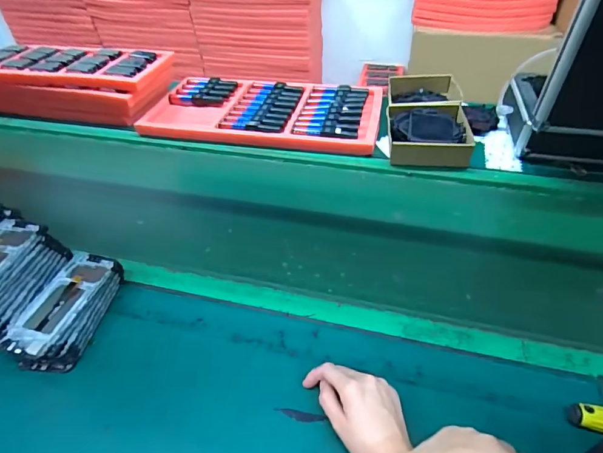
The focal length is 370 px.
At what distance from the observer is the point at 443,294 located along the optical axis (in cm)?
54.5

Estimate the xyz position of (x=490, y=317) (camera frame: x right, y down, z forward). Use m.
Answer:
(0.258, 0.124, 0.504)

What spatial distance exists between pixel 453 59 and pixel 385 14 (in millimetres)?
510

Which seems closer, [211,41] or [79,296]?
[79,296]

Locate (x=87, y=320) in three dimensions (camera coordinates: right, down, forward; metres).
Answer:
(-0.286, 0.126, 0.495)

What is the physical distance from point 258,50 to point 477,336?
1695mm

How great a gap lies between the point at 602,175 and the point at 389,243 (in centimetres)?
45.3

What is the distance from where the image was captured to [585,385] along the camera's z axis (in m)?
0.428

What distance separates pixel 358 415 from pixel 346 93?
2.592ft

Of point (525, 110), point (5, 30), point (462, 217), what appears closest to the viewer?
point (462, 217)

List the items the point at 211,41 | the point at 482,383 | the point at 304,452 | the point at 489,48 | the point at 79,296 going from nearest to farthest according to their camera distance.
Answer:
the point at 304,452 → the point at 482,383 → the point at 79,296 → the point at 489,48 → the point at 211,41

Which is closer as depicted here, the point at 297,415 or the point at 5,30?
the point at 297,415

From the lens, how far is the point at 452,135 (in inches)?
30.19

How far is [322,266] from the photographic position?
601mm

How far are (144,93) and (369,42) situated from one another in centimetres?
134.7

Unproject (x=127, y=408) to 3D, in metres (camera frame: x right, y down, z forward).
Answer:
(-0.205, 0.214, 0.435)

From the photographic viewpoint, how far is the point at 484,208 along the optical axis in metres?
0.664

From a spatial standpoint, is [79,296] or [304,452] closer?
[304,452]

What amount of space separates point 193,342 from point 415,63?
151.1 centimetres

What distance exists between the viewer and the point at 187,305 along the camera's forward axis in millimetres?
529

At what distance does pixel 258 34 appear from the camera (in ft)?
5.681

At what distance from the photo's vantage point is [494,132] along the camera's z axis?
83.4 centimetres

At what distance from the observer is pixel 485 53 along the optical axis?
1394 mm
